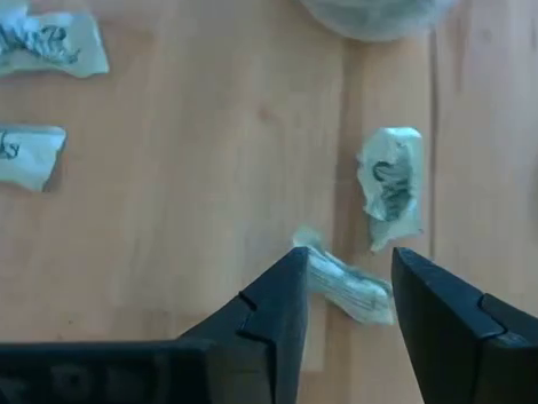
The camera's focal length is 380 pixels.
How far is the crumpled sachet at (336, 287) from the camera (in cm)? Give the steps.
True size ≈ 1.7 cm
Edges: (328, 300), (352, 266)
Size in pixels = √((352 - 328)² + (300 - 266)²) = 42 px
Distance from the camera = focal length × true size / size in pixels = 380 × 1.7 / 42 = 15.4 cm
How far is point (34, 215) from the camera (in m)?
0.149
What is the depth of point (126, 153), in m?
0.158
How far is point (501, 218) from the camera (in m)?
0.171
